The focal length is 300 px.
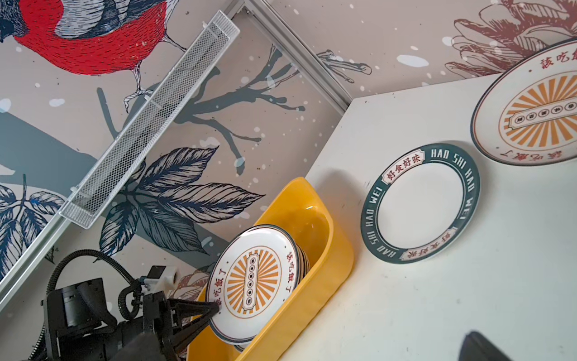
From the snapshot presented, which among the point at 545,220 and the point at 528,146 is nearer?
the point at 545,220

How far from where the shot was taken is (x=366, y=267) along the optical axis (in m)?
0.439

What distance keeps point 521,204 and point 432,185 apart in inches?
4.56

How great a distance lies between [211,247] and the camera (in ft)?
2.485

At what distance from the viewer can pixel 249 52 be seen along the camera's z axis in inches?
28.79

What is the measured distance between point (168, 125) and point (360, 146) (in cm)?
39.1

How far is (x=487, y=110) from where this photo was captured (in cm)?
39.9

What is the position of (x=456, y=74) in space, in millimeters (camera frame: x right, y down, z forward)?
(298, -175, 513)

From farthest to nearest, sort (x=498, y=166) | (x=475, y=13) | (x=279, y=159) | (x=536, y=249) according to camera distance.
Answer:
(x=279, y=159) → (x=475, y=13) → (x=498, y=166) → (x=536, y=249)

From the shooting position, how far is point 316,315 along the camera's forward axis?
460 millimetres

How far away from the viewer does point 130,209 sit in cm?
68.3

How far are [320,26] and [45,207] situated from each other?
25.55 inches

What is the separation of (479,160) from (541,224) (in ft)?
0.392

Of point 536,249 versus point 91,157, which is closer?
point 536,249

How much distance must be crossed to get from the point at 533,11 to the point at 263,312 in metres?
0.540

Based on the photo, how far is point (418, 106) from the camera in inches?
21.47

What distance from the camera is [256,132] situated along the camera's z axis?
0.763 metres

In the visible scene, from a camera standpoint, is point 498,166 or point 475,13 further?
point 475,13

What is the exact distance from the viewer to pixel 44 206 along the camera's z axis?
62.4cm

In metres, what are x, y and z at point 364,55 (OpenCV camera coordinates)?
(0.164, -0.252, 0.640)

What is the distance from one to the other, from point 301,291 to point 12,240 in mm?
571

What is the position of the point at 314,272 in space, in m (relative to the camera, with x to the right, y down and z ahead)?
(0.036, 0.116, 0.413)

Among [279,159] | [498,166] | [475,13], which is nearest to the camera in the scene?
[498,166]
